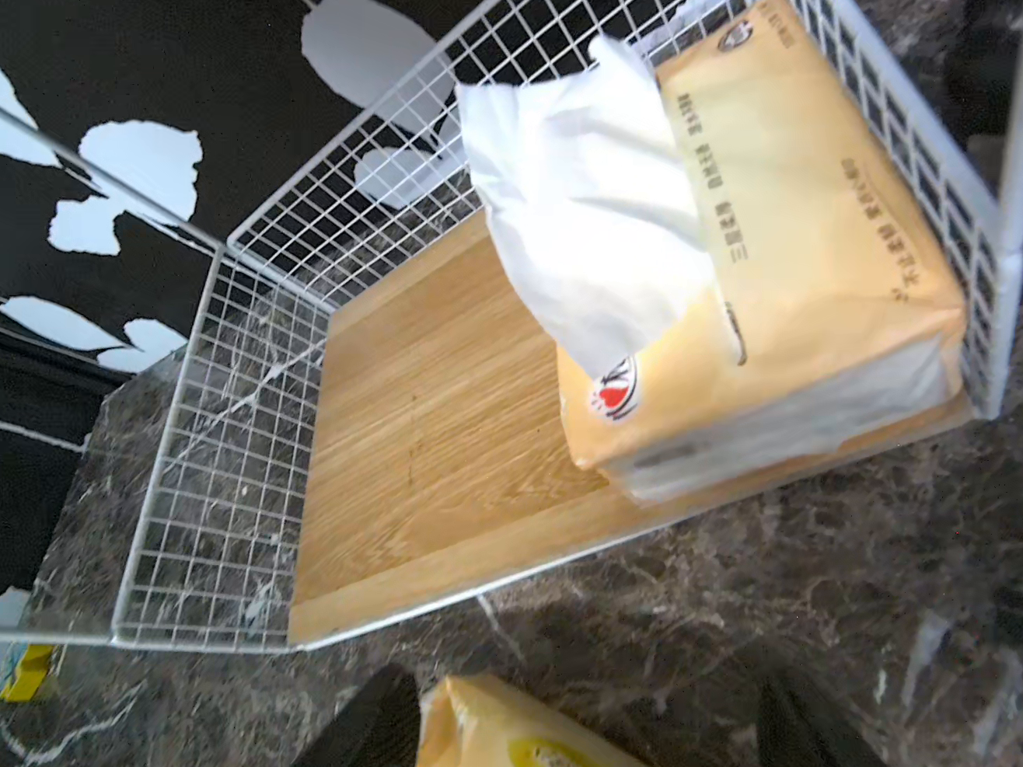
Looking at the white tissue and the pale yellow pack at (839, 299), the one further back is the white tissue.
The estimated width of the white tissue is 6.1 centimetres.
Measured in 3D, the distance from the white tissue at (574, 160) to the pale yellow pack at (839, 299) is 8.8 centimetres.
